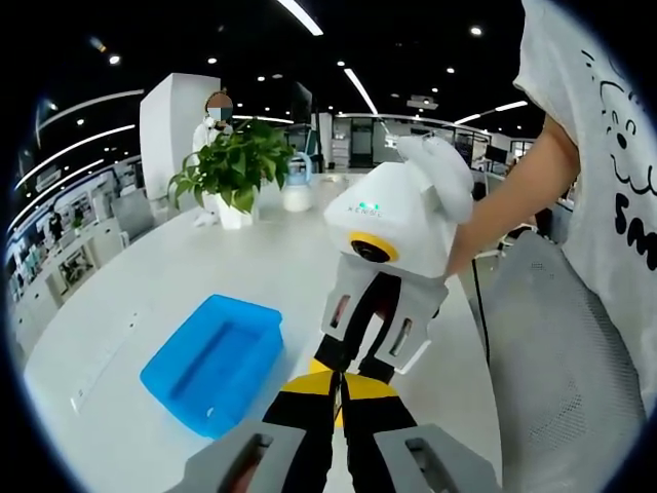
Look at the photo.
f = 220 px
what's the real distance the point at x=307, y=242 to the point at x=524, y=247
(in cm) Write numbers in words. forty-six centimetres
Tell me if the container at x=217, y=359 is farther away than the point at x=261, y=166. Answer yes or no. no
